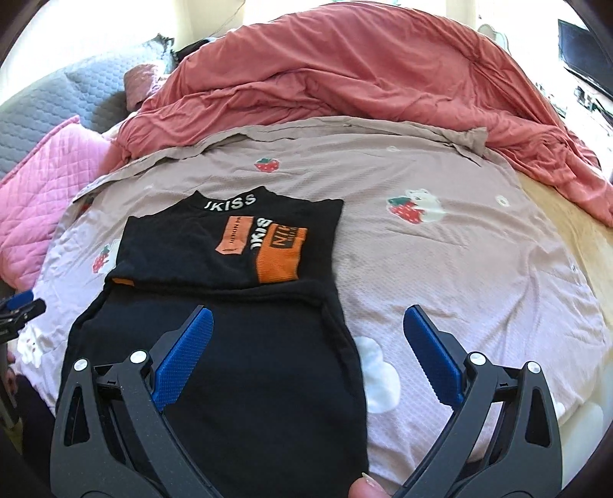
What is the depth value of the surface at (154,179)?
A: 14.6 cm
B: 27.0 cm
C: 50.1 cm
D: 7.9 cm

C

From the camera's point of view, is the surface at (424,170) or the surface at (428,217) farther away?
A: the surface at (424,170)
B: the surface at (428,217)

A

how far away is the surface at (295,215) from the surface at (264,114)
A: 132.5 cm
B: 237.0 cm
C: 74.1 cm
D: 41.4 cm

D

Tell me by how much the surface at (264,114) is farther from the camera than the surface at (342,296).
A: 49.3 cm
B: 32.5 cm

B

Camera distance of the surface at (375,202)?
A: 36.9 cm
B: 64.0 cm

A

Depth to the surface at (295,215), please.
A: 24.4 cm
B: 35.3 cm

B

